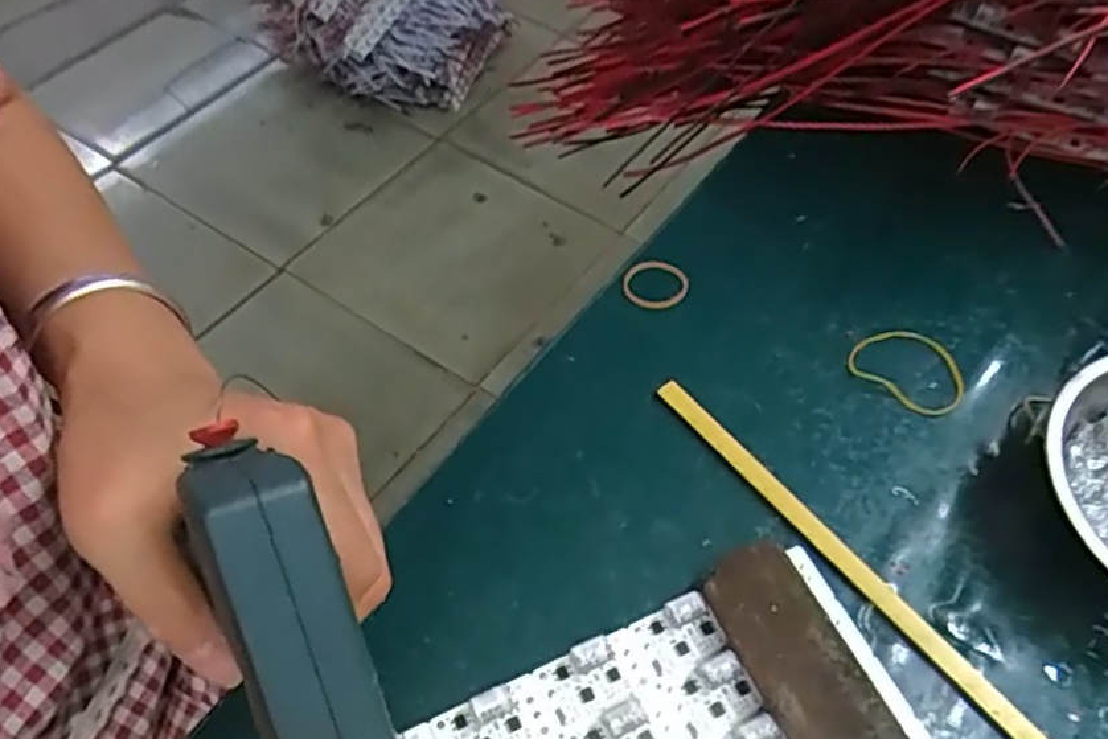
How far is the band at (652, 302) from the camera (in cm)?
39.6
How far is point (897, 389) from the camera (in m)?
0.377
